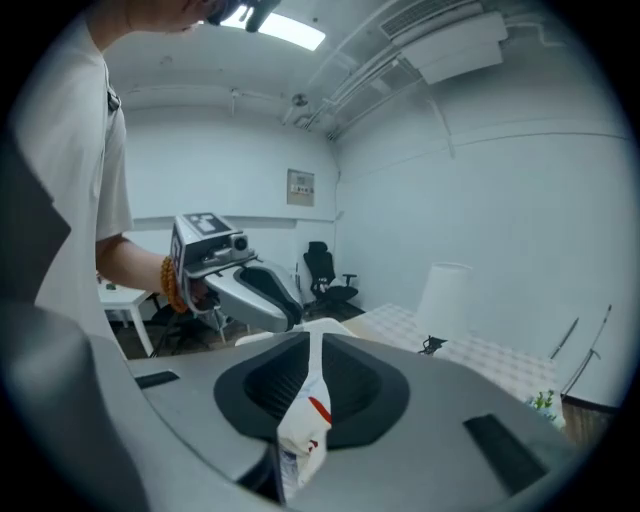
Operator: For the log: distance between the surface at [193, 334] and the surface at [239, 295]?
Robot: 2.12 m.
Operator: Tell me: the surface at [342, 135] or the surface at [201, 192], which is nearer the camera?
Robot: The surface at [201, 192].
Operator: Say whether the surface at [351, 209] is located less than 1.4 m from the camera that shot this. (Y/N)
Robot: N.
Operator: How far apart, point to point, are the surface at [373, 228] and the surface at [288, 292]?
Robot: 1.94 m.
Operator: distance camera the surface at [373, 228]
Robot: 1.90 m.
Operator: From the camera, how far is the surface at [239, 295]?
Robot: 0.13 m.
Operator: How far is the surface at [351, 209] from the surface at [342, 135]?
Robot: 1.42 m.
Operator: Does the surface at [288, 292] or the surface at [193, 334] sit farther from the camera?
Robot: The surface at [193, 334].
